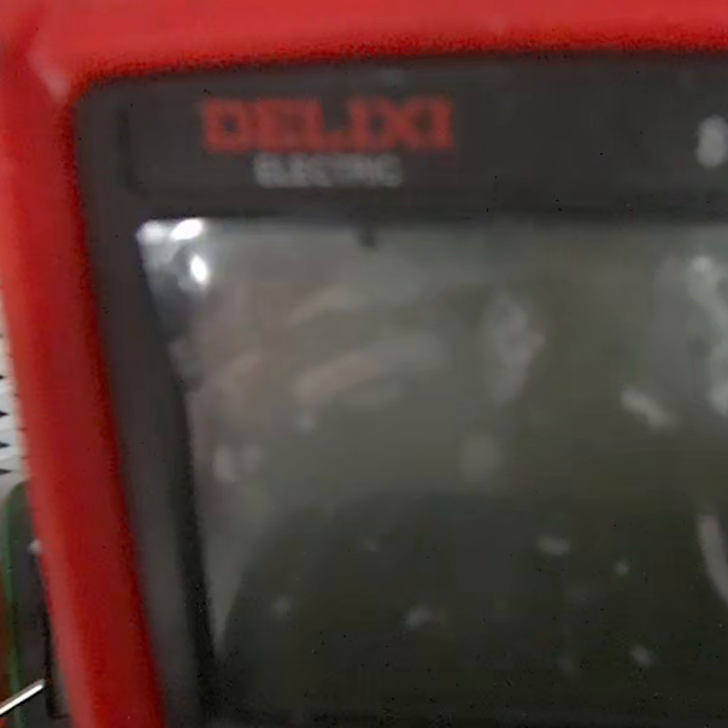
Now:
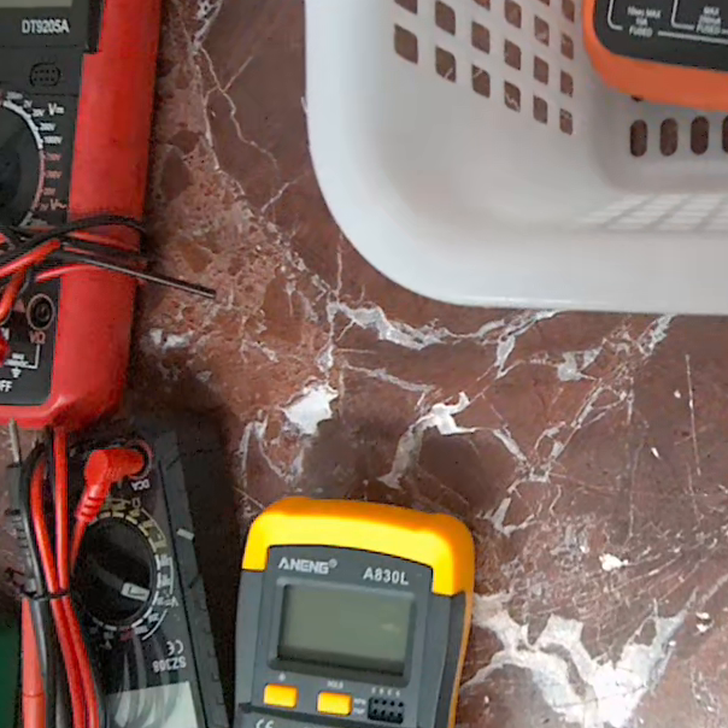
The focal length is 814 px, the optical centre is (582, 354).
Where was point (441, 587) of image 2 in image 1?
out of view
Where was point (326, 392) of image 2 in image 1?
out of view
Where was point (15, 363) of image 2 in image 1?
out of view
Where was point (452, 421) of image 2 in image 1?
out of view
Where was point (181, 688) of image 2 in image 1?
out of view
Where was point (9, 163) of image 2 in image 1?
out of view
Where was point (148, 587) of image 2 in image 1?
out of view
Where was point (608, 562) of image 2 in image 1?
out of view
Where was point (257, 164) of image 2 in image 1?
out of view
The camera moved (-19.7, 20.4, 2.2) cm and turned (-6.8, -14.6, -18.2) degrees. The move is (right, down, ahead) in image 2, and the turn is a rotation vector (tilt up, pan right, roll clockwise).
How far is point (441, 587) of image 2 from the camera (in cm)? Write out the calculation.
Same point in image 1: out of view, so can't triangulate
Depth by eye ~ 24.4 cm
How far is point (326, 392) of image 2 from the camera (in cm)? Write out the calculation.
Same point in image 1: out of view, so can't triangulate
Depth by eye ~ 29.0 cm
